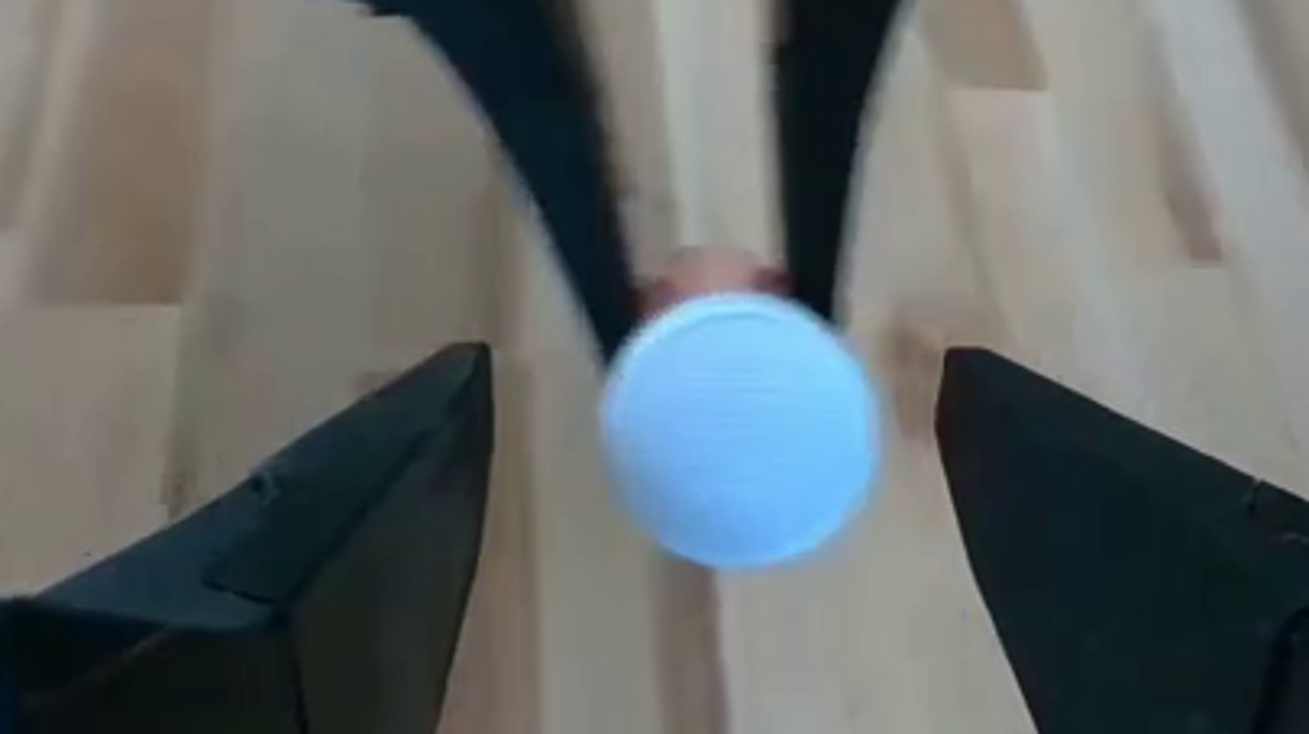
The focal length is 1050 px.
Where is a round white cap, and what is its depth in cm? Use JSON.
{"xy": [738, 383], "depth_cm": 10.8}
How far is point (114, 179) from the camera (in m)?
0.276
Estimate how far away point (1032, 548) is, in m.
0.088
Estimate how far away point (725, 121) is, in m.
0.317
